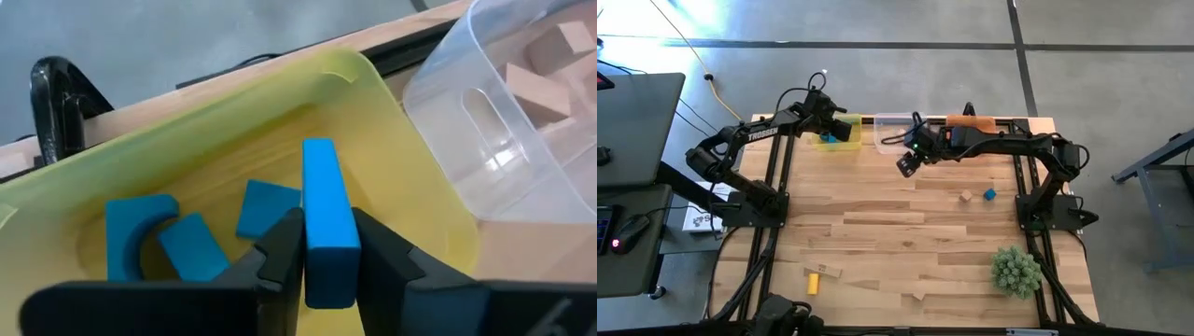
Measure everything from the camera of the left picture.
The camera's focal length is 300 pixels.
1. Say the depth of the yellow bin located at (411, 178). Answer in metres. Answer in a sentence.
From where the picture was taken, the yellow bin located at (411, 178) is about 0.163 m away.
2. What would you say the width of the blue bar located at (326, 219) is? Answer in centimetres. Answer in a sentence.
To fit around the blue bar located at (326, 219), the fingers should spread 1.4 cm.
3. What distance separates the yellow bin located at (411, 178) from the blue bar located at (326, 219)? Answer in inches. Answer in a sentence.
The blue bar located at (326, 219) lies at a distance from the yellow bin located at (411, 178) of about 3.6 in.
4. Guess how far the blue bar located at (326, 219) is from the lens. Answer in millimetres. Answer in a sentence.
The range from the camera to the blue bar located at (326, 219) is 88 mm.
